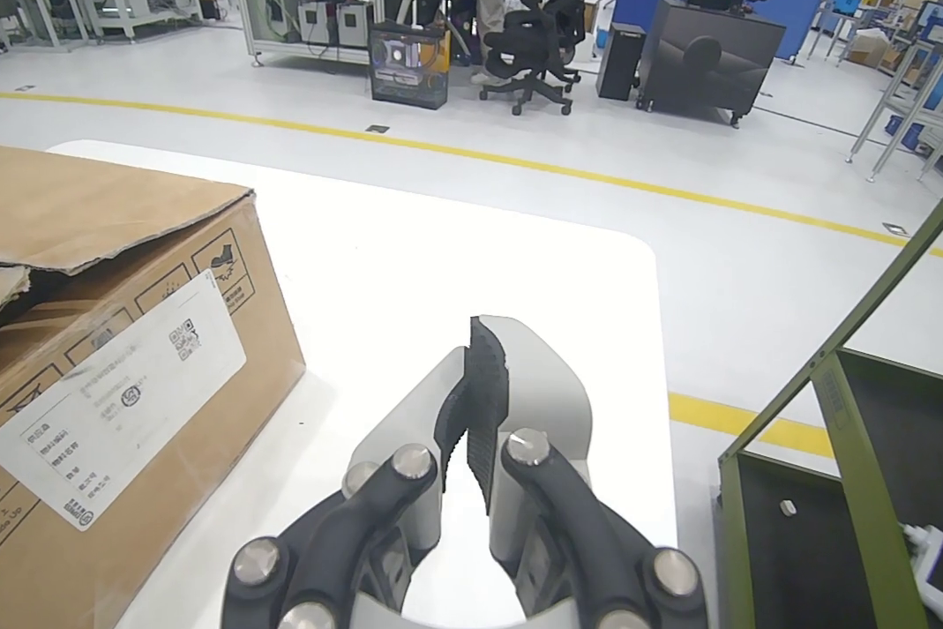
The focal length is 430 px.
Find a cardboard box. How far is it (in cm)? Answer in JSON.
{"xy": [113, 345], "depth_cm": 18.1}
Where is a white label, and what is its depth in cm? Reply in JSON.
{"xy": [93, 432], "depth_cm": 18.1}
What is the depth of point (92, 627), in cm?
20.2
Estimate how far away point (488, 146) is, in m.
2.302
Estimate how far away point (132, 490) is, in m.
0.209
